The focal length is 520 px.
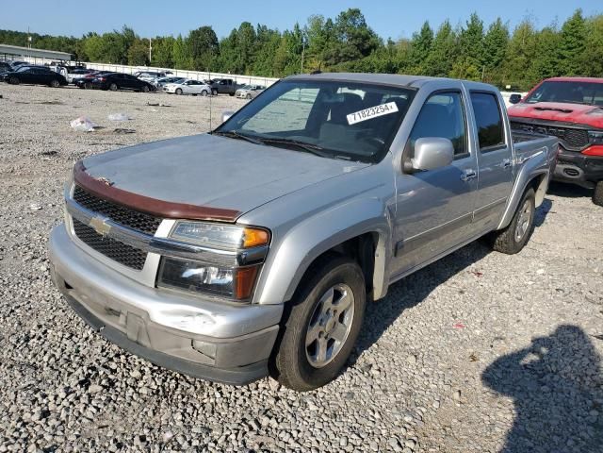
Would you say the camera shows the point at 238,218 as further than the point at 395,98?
No

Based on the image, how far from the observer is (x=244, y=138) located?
13.0 ft

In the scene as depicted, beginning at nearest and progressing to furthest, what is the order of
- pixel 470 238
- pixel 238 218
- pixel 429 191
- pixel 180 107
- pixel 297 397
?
pixel 238 218 → pixel 297 397 → pixel 429 191 → pixel 470 238 → pixel 180 107

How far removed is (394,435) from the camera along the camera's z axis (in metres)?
2.78

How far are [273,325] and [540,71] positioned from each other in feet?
210

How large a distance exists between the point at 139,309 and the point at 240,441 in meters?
0.86

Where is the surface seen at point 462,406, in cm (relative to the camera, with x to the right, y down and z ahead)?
(95, 106, 307)

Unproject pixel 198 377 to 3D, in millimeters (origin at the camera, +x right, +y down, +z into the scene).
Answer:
(-501, 730, 2512)

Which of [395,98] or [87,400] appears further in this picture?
[395,98]

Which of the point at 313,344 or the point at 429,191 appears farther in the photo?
the point at 429,191

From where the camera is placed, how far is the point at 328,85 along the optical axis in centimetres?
418

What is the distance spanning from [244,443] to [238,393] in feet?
1.35

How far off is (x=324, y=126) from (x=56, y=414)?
8.26 ft

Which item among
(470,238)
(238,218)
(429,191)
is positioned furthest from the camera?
(470,238)

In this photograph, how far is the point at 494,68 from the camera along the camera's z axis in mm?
64688

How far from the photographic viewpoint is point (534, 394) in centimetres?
320

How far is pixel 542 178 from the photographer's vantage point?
239 inches

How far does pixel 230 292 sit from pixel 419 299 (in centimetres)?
244

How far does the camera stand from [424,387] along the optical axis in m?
3.22

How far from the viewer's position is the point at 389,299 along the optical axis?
4387mm

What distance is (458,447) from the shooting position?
107 inches

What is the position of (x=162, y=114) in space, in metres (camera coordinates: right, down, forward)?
(-5.44, -4.37, 20.27)

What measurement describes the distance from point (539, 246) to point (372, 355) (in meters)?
3.60
